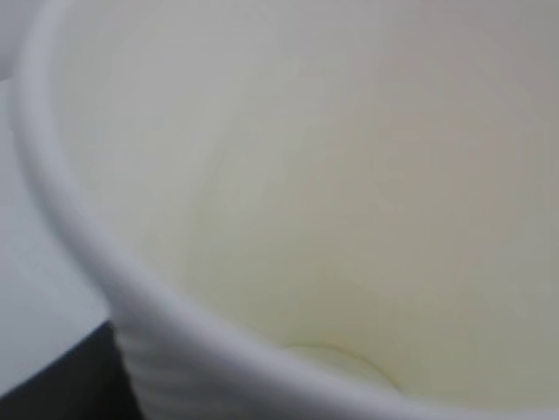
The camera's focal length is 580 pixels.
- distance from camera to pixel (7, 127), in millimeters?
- Around 349 mm.
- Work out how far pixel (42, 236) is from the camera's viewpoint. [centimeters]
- Around 28.6 cm.
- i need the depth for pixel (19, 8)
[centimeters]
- Around 38.1 cm.
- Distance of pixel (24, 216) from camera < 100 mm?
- No.
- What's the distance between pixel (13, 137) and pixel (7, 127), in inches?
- Around 0.4 in.
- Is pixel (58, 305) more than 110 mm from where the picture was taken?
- Yes.
